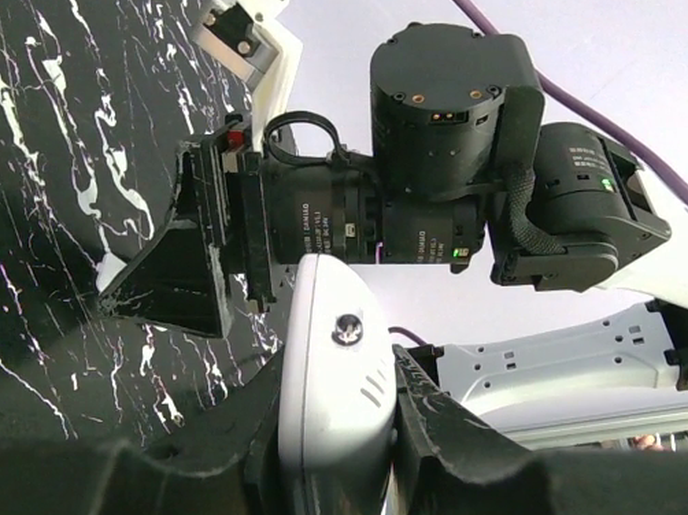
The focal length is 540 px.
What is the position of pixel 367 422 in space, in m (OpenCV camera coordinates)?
(0.004, 0.026, 0.081)

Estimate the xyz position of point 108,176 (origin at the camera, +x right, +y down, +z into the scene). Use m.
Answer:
(-0.150, -0.052, 0.344)

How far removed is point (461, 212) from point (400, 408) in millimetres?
182

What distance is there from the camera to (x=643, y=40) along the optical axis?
68.1 cm

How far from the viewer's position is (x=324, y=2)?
0.746m

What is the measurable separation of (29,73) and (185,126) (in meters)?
0.160

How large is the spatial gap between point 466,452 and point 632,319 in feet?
1.410

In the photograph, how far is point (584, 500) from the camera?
3.2cm

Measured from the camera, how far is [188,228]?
0.848ft

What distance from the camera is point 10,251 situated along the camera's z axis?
0.851 ft

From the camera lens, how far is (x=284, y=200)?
10.71 inches

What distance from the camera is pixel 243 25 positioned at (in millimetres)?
248

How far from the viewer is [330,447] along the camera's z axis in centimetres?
7.8

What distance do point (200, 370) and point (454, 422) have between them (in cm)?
33.0

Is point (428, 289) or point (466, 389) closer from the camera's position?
point (466, 389)

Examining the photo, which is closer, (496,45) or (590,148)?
(496,45)

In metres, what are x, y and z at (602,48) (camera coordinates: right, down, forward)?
(0.333, -0.269, 0.693)

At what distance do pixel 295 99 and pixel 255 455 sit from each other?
2.467ft

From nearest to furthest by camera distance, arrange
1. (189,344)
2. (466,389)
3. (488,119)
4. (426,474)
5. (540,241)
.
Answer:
(426,474)
(488,119)
(540,241)
(189,344)
(466,389)

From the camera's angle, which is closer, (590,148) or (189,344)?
(590,148)

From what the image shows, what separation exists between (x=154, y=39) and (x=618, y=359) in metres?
0.460

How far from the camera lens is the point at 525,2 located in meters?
0.698

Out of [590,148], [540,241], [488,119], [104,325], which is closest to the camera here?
[488,119]
